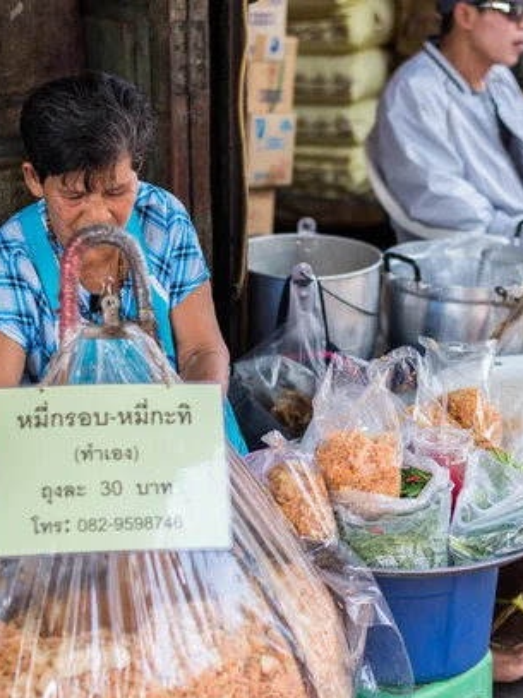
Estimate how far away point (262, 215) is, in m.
4.086
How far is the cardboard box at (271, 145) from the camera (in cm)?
405.9
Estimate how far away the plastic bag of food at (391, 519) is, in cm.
218.9
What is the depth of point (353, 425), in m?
2.338
